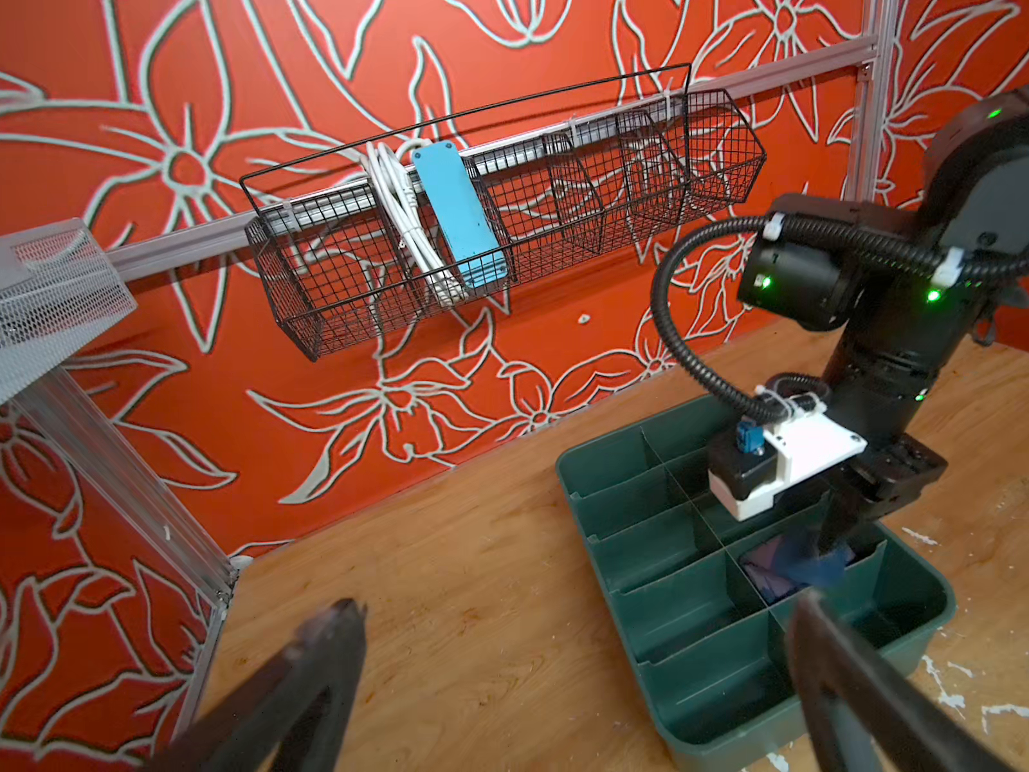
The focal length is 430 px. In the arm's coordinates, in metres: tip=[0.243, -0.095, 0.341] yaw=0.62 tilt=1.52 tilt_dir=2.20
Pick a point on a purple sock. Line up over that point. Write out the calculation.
Purple sock: pixel (785, 568)
Where the gripper would land: below the picture
Gap right in the picture ≈ 0.137 m
Gap up in the picture ≈ 0.193 m
Picture right, in the arm's axes = (cos(yaw), sin(yaw)) = (cos(0.62), sin(0.62)) = (0.814, 0.581)
Picture up, in the arm's axes = (-sin(yaw), cos(yaw)) = (-0.581, 0.814)
Move = gap right × picture right + gap up × picture up = 0.137 × (0.814, 0.581) + 0.193 × (-0.581, 0.814) = (-0.001, 0.237) m
Goal = tip + move = (0.243, -0.095) + (-0.001, 0.237) = (0.242, 0.142) m
Distance to move = √((-0.001)² + 0.237²) = 0.237 m
Lined up before the move (within 0.02 m)? 0.237 ≥ 0.02, so no
